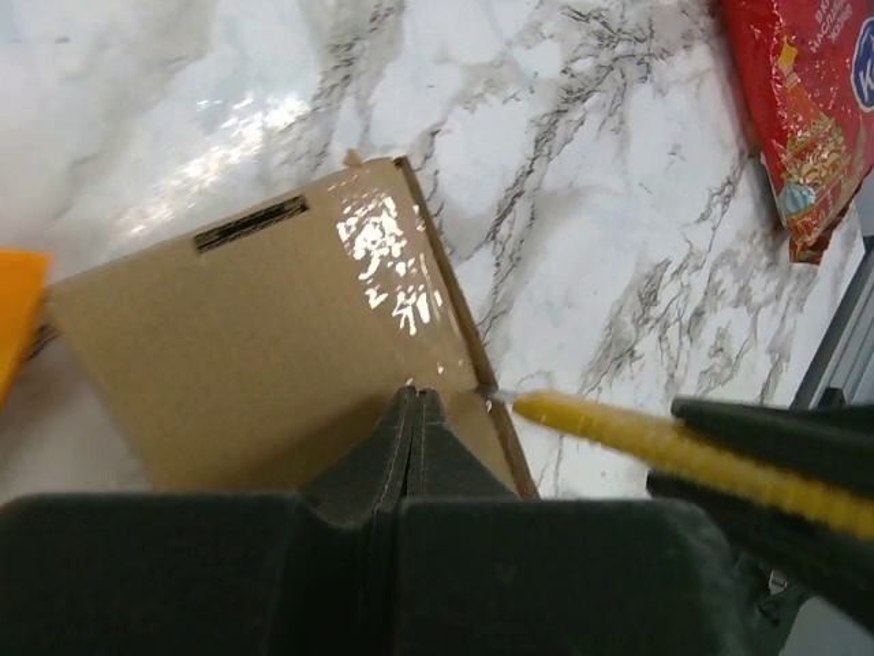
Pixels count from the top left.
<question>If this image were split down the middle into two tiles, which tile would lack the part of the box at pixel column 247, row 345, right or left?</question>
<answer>right</answer>
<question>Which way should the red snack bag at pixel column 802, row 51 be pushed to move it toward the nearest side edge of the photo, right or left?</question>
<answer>right</answer>
